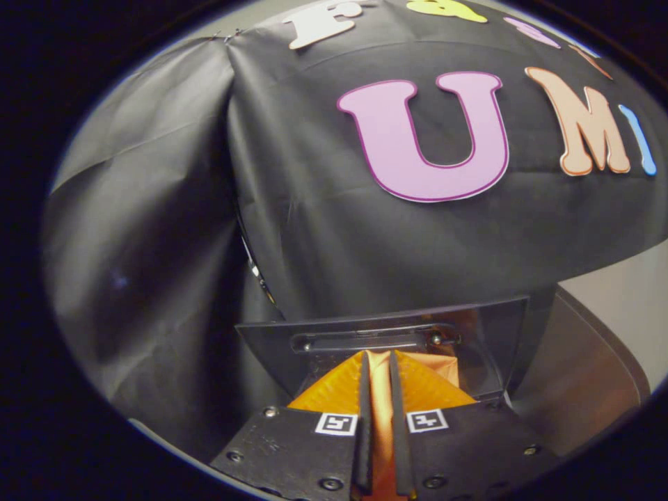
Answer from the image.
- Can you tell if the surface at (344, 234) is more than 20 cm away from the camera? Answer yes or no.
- Yes.
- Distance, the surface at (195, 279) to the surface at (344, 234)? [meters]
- Close to 0.298 m.
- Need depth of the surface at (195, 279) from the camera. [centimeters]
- Estimated at 35.0 cm.
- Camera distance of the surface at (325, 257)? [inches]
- Its depth is about 18.3 in.
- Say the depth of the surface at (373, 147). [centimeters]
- 36.8 cm, roughly.
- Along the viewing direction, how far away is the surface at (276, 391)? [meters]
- 0.404 m from the camera.
